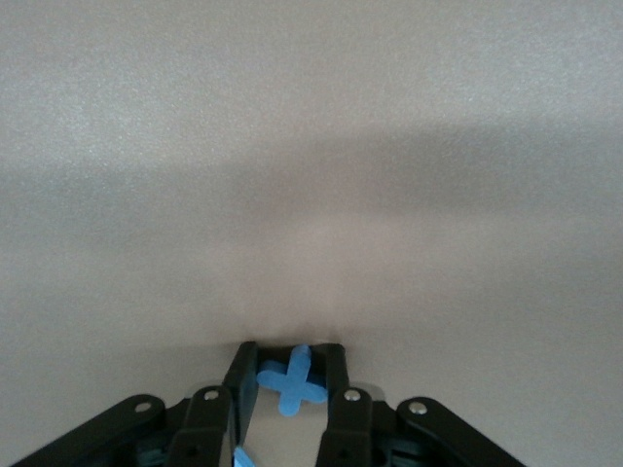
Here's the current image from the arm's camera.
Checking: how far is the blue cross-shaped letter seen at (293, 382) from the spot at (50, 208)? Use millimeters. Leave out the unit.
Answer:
116
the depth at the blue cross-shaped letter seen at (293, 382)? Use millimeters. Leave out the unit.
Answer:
149
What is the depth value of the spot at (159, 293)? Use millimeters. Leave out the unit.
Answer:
151
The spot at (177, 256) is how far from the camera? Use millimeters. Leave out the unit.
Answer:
147
